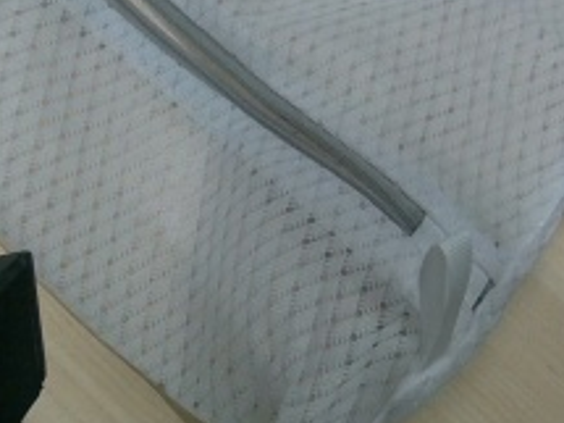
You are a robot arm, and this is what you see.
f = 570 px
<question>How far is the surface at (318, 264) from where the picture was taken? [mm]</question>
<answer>157 millimetres.</answer>
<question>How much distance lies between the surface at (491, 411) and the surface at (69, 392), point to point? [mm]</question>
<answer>119 millimetres.</answer>
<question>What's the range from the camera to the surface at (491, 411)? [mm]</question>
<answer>162 millimetres.</answer>
